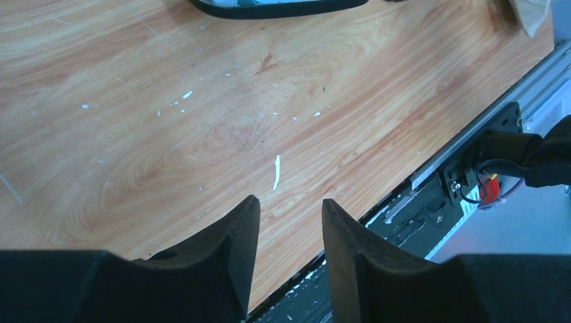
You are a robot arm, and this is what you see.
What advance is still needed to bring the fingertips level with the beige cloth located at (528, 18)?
Around 314 mm
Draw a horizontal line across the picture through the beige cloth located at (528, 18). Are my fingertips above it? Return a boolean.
False
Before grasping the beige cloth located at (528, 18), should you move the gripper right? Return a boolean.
True
